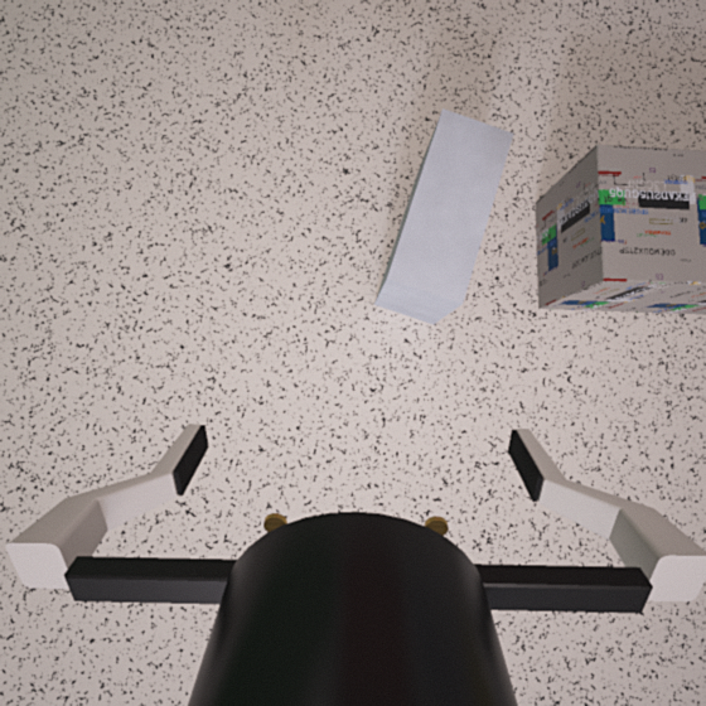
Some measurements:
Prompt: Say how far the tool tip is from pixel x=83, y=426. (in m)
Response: 0.224

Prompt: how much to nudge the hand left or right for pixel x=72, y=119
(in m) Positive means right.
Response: -0.210

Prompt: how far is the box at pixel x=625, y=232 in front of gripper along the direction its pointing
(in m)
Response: 0.125

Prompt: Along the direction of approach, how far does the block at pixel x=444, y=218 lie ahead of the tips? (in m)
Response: 0.130

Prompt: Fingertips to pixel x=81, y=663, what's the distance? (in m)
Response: 0.265

